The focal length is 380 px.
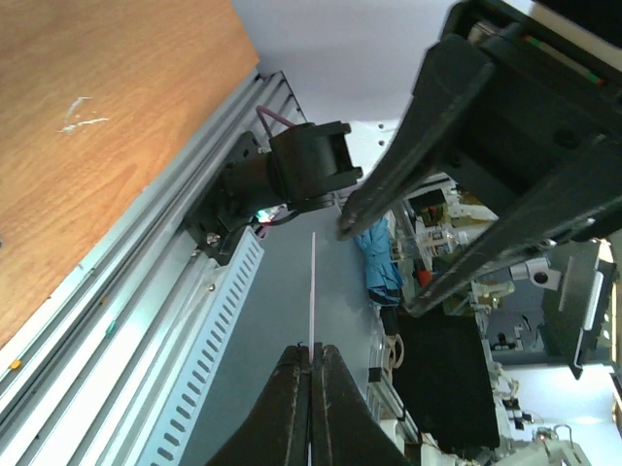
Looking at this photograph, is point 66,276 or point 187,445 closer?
point 66,276

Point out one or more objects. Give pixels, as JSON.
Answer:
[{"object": "slotted cable duct", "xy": [194, 369]}]

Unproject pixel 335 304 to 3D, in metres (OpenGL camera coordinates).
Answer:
(0.048, -0.128, -0.657)

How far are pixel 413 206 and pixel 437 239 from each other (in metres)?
0.357

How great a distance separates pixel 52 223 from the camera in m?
0.263

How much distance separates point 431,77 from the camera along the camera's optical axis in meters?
0.131

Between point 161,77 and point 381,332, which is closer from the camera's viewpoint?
point 161,77

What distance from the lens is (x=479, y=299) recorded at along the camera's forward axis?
3.126m

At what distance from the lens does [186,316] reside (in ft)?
1.153

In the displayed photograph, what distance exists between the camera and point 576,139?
0.125m

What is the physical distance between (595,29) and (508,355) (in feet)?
12.212

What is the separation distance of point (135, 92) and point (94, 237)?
0.495ft

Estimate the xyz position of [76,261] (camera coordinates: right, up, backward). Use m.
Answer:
(-0.167, -0.023, -0.272)

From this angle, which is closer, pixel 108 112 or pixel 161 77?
pixel 108 112

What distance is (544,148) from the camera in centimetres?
13.6

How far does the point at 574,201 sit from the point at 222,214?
0.349m

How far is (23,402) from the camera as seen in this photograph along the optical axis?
229 millimetres

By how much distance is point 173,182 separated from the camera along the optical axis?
0.381 m
